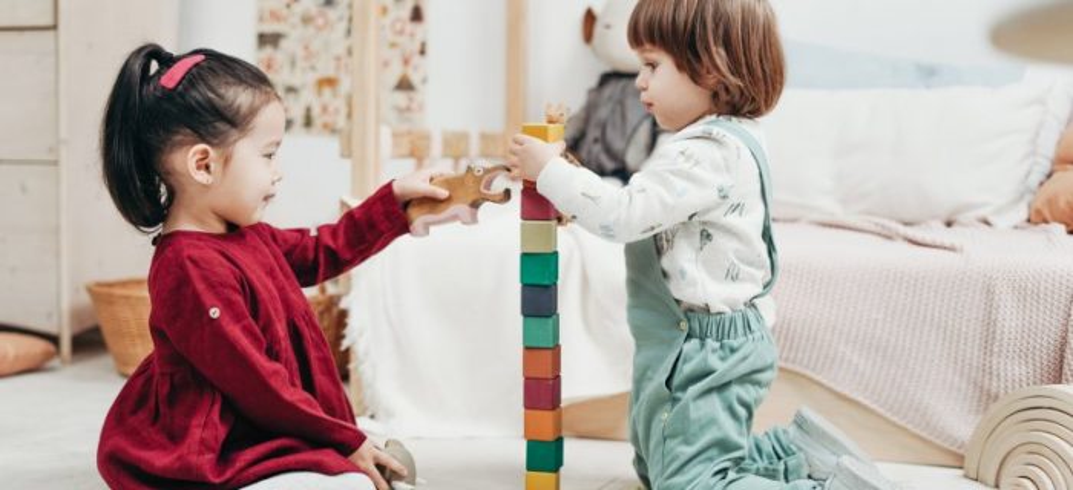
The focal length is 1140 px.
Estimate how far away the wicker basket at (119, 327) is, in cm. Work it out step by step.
Edge pixels: (98, 280), (129, 375)
Actual size ≈ 20.1 cm
Size in the image = sqrt((129 - 98)^2 + (375 - 280)^2) = 100 px
Distance from the camera = focal length * actual size / size in the image = 1140 * 20.1 / 100 = 229.1 cm
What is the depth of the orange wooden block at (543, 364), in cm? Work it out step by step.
Edge pixels: (522, 362), (560, 362)
Actual size ≈ 4.7 cm
Size in the image = 560 - 522 = 38 px
Distance from the camera = focal length * actual size / size in the image = 1140 * 4.7 / 38 = 141.0 cm
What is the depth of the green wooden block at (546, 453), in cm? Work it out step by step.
Edge pixels: (525, 455), (563, 455)
Actual size ≈ 4.7 cm
Size in the image = 563 - 525 = 38 px
Distance from the camera = focal length * actual size / size in the image = 1140 * 4.7 / 38 = 141.0 cm
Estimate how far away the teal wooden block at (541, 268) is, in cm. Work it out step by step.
Edge pixels: (520, 269), (558, 269)
Actual size ≈ 4.7 cm
Size in the image = 558 - 520 = 38 px
Distance from the camera = focal length * actual size / size in the image = 1140 * 4.7 / 38 = 141.0 cm
